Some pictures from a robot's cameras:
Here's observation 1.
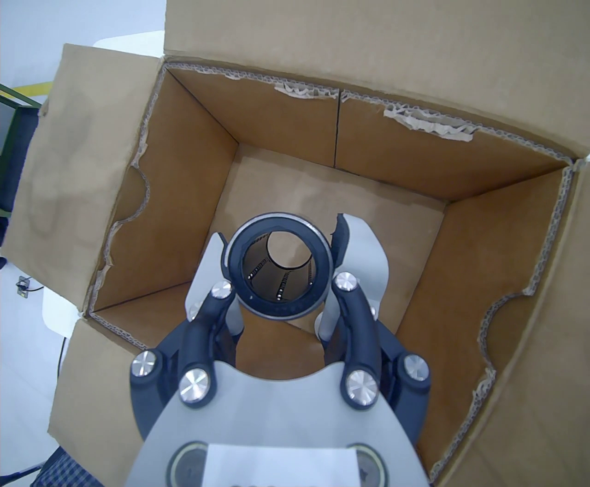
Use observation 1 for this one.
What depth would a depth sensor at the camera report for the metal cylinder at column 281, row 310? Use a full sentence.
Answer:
The camera is separated from the metal cylinder at column 281, row 310 by 9.5 centimetres.
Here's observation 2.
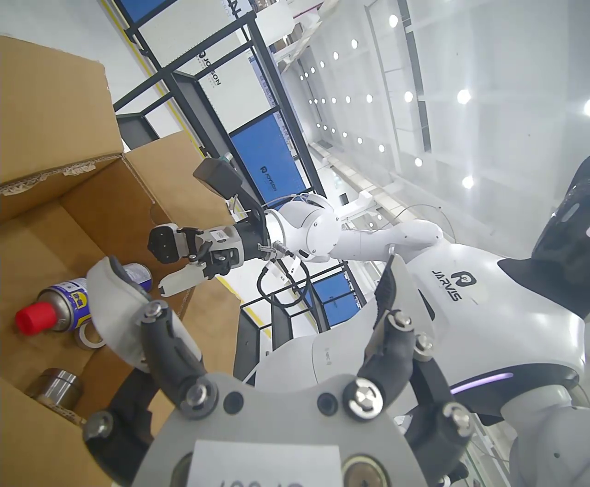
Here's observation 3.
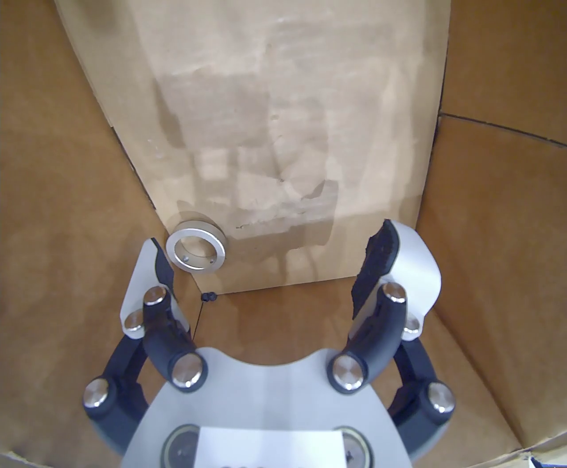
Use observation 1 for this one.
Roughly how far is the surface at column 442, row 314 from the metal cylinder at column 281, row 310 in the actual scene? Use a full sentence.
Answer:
The metal cylinder at column 281, row 310 lies at a distance from the surface at column 442, row 314 of about 17.4 centimetres.
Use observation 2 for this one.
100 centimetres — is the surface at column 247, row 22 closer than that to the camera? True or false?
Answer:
true
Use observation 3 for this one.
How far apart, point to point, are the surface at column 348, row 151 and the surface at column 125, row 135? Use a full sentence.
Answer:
In the real scene, the surface at column 348, row 151 and the surface at column 125, row 135 are separated by 15.0 centimetres, point to point.
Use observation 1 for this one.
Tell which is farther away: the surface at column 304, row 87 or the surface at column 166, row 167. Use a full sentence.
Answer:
From the camera's viewpoint, the farther of the surface at column 304, row 87 and the surface at column 166, row 167 is the surface at column 166, row 167.
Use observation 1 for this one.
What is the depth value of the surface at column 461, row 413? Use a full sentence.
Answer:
The camera is separated from the surface at column 461, row 413 by 12.4 centimetres.
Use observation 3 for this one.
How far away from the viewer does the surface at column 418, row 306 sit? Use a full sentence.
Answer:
The depth of the surface at column 418, row 306 is 7.3 centimetres.
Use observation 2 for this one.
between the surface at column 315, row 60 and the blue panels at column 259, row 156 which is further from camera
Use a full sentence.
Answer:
Between the surface at column 315, row 60 and the blue panels at column 259, row 156, the one lying at greater depth is the surface at column 315, row 60.
